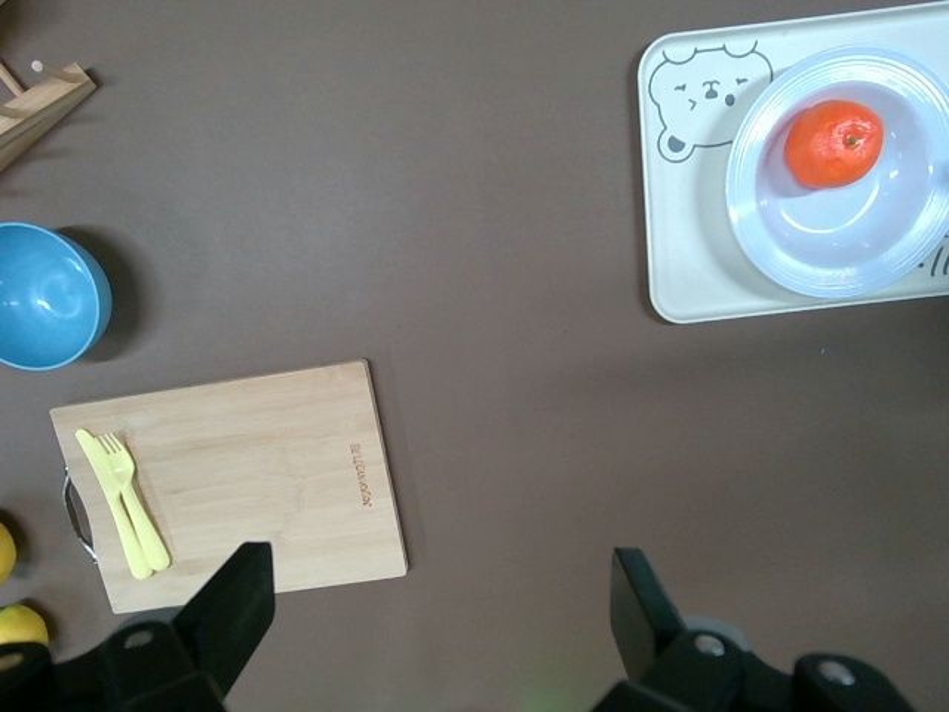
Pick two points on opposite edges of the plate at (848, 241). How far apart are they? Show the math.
True size ≈ 22.9 cm
Edges: (837, 49), (837, 297)
Size in pixels = 297 - 49 = 248 px
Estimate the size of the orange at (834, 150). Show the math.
True size ≈ 7.4 cm
Edges: (834, 100), (834, 186)
Size in pixels = 186 - 100 = 86 px
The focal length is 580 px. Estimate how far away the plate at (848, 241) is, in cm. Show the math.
Distance = focal length * true size / size in pixels = 580 * 22.9 / 248 = 53.6 cm
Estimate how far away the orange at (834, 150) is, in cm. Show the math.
Distance = focal length * true size / size in pixels = 580 * 7.4 / 86 = 49.9 cm
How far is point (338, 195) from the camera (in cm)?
55.4
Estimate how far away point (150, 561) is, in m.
0.606
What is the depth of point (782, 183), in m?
0.551
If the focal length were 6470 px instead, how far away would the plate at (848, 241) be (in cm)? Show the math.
Distance = focal length * true size / size in pixels = 6470 * 22.9 / 248 = 597.4 cm
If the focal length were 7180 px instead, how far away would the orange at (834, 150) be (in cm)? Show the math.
Distance = focal length * true size / size in pixels = 7180 * 7.4 / 86 = 617.8 cm
